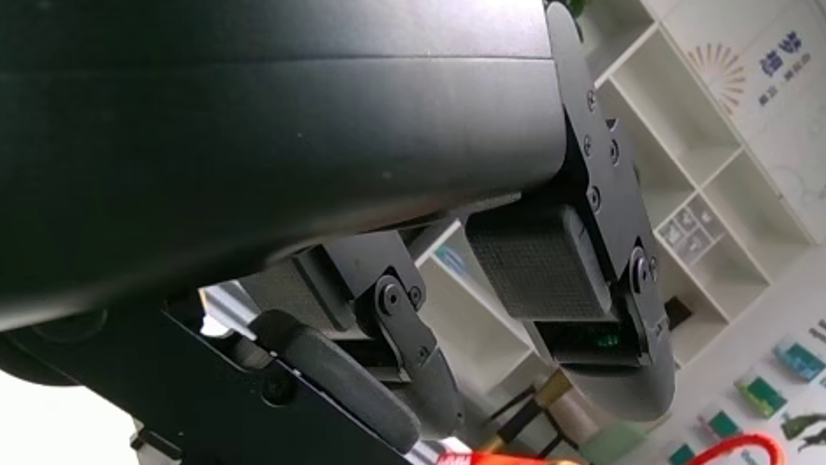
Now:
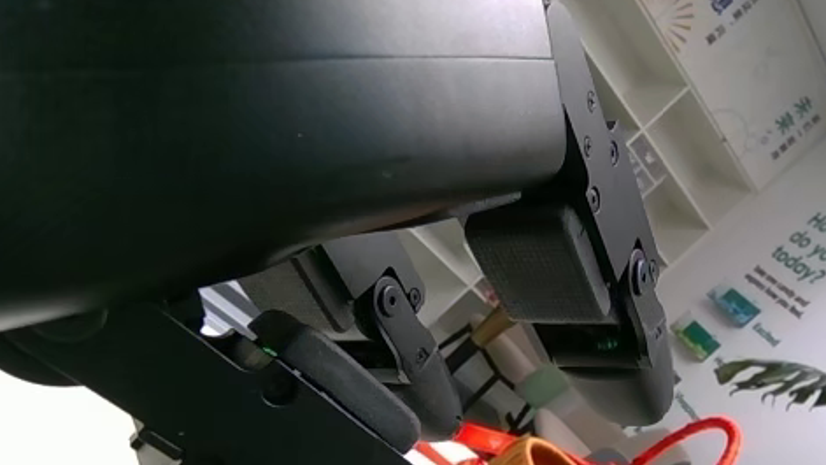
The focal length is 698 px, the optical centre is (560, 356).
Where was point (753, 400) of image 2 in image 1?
[822, 456]
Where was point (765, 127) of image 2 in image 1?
[822, 182]
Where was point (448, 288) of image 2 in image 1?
[510, 350]
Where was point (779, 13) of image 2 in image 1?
out of view
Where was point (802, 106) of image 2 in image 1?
out of view
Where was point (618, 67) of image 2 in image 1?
[672, 131]
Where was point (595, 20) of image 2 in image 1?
[648, 88]
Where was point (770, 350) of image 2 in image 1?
out of view
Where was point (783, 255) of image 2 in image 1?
out of view
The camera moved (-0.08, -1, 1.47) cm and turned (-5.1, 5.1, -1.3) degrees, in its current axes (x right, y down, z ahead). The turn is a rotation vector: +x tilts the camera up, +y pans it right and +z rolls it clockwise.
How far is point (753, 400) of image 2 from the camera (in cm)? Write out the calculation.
In image 1: (822, 456)
Lens distortion: small
Without the rotation = (822, 456) rotated by (5.1, -5.1, 1.3) degrees = (750, 396)
Parallax in y = 396 - 400 = -4 px, too small to triangulate
Depth by eye: about 327.0 cm
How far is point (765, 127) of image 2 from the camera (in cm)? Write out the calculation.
In image 1: (822, 182)
Lens distortion: small
Without the rotation = (822, 182) rotated by (5.1, -5.1, 1.3) degrees = (763, 126)
Parallax in x = 763 - 765 = -2 px, too small to triangulate
Depth by eye: about 393.7 cm
